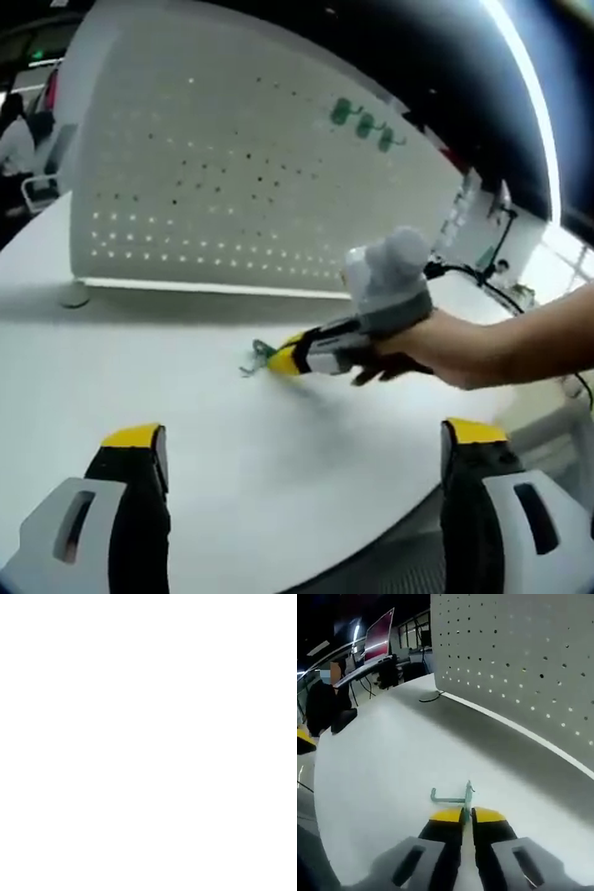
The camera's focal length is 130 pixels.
(1) Check: point (471, 707) nearer than 0.14m to camera? Answer yes or no.
Solution: No
(2) How far away does the green hook located at (467, 796) sit from the point where this was shot, in metres? Leave out the unit.
Solution: 0.125
(3) I wonder if point (535, 837) is further away from the camera than point (516, 796). Answer yes or no.
Solution: No
(4) Need depth of point (383, 660) from the camera. Report lengths in metres. Leave out the unit.
Solution: 0.417
(5) Need depth of point (536, 793) from the camera. Report lengths in metres. Leave out the unit.
Solution: 0.115
